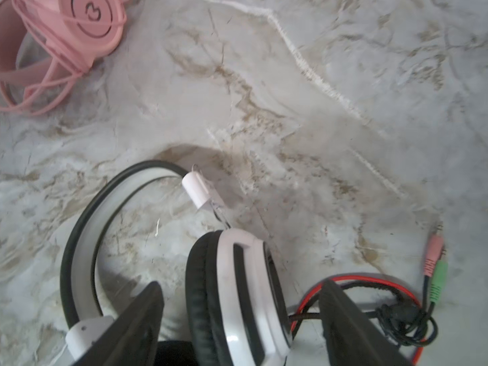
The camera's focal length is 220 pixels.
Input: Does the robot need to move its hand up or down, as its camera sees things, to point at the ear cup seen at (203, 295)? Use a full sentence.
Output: Seen from the hand camera, aiming at the ear cup seen at (203, 295) calls for a shift down.
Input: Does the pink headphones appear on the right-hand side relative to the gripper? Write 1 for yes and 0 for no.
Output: 0
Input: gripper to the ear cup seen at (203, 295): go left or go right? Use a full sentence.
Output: To reach the ear cup seen at (203, 295), the hand has to go left.
